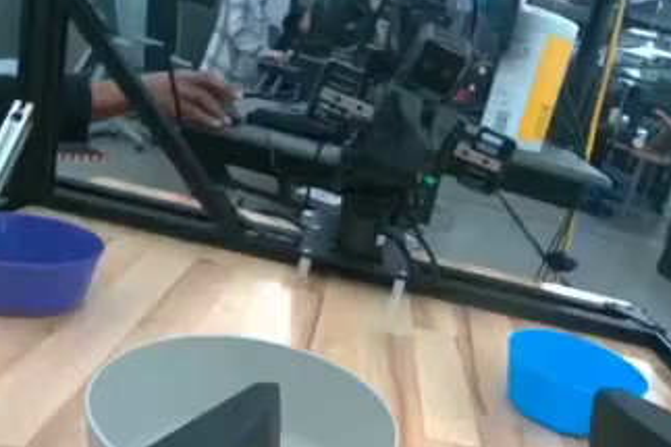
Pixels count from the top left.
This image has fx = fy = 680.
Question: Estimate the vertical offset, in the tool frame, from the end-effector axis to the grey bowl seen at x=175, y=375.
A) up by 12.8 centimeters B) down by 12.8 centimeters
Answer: B)

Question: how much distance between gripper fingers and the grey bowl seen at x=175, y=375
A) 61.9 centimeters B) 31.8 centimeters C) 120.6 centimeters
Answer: B)

